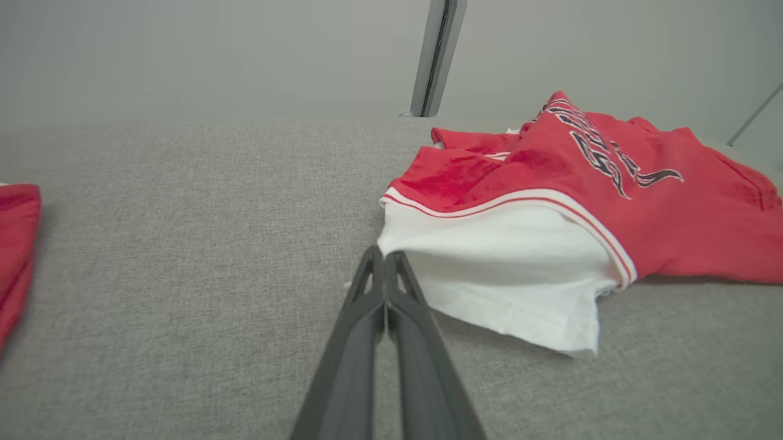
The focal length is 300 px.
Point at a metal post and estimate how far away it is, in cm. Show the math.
Pixel: (438, 55)
Opposite edges: (420, 54), (451, 60)
Span in the image = √((451 − 420)² + (60 − 54)²) = 32 px
True span ≈ 6.4 cm
Depth = focal length × true span ÷ span in the image = 300 × 6.4 ÷ 32 = 60.0 cm
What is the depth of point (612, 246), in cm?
15.0
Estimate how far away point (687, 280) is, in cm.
19.6
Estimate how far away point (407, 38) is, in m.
0.56
